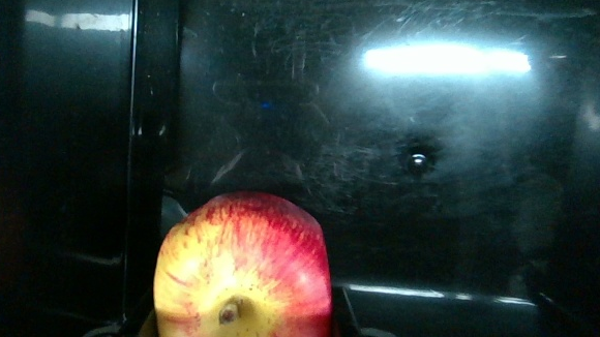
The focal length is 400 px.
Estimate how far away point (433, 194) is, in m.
0.21
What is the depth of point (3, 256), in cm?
11.9
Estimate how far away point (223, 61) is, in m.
0.20
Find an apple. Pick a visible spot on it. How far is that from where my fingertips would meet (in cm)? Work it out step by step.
Where the fingertips would meet: pixel (247, 319), depth ~ 16.4 cm
Apple: pixel (242, 294), depth ~ 13.1 cm
Ahead = object depth - fingertip depth = 13.1 - 16.4 = -3.3 cm
Right of the fingertips ~ 0.1 cm
Down from the fingertips ~ -2.1 cm
Distance = sqrt(ahead**2 + right**2 + down**2) = sqrt((-3.3)**2 + 0.1**2 + (-2.1)**2) = 3.9 cm
